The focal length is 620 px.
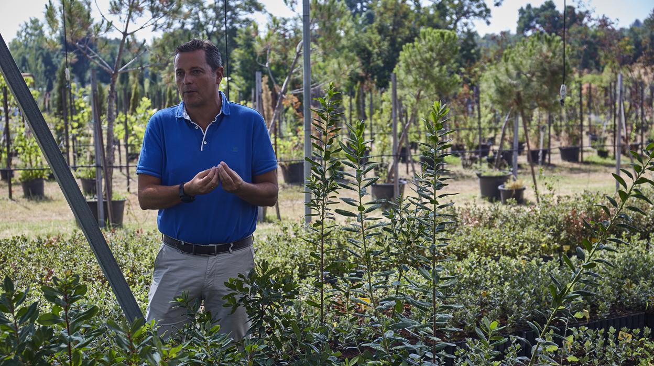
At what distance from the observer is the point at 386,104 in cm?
1354

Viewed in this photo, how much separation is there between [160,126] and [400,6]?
22.8m

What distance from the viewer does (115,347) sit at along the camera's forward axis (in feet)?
6.41

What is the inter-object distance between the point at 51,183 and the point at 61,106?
402 centimetres

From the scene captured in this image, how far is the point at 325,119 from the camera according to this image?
1.78 meters

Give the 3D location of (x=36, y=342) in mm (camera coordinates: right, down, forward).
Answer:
(-540, 296, 1156)

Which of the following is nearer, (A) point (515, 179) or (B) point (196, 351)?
(B) point (196, 351)

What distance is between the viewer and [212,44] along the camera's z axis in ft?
7.50

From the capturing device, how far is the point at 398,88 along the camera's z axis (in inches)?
439

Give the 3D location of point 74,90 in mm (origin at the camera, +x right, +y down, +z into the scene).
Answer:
(-4477, -1638, 11023)

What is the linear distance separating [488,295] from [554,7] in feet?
178

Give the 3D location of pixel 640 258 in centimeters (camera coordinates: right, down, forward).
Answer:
(193, 47, 383)

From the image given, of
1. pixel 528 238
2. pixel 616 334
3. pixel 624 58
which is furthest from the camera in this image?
pixel 624 58

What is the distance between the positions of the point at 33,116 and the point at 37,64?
157ft

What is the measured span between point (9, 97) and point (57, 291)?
11.2m

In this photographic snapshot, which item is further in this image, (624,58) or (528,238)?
(624,58)

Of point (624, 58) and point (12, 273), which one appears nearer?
point (12, 273)

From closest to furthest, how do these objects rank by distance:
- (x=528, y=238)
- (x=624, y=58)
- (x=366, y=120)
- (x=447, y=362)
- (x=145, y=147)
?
1. (x=145, y=147)
2. (x=447, y=362)
3. (x=528, y=238)
4. (x=366, y=120)
5. (x=624, y=58)

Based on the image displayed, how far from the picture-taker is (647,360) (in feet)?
7.66

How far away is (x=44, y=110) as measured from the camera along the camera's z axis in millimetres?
19234

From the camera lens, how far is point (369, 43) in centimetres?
2345

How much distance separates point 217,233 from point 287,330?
0.62m

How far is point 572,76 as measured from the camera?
1067cm
